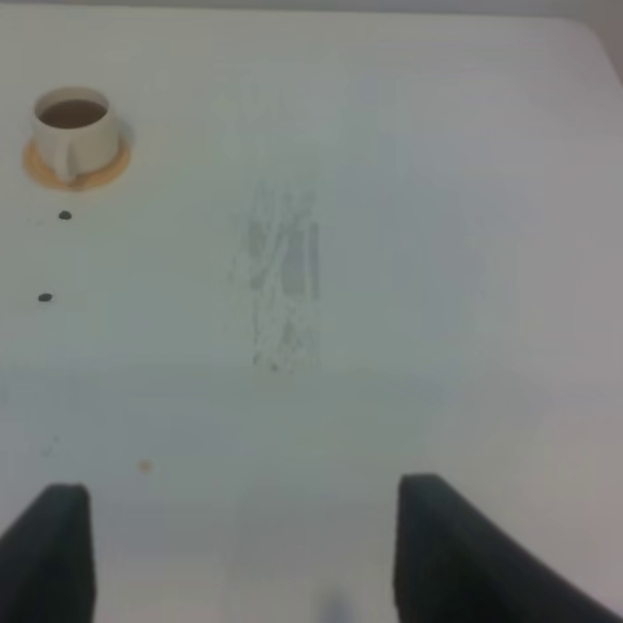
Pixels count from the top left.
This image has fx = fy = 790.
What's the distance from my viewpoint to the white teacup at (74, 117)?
54.3 cm
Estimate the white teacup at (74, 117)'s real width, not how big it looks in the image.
5.6 cm
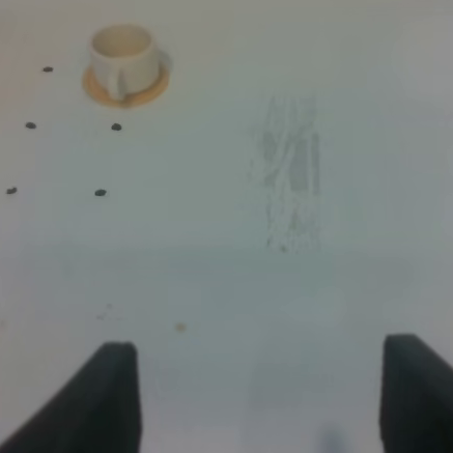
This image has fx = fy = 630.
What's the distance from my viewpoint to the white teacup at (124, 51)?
54.4 cm
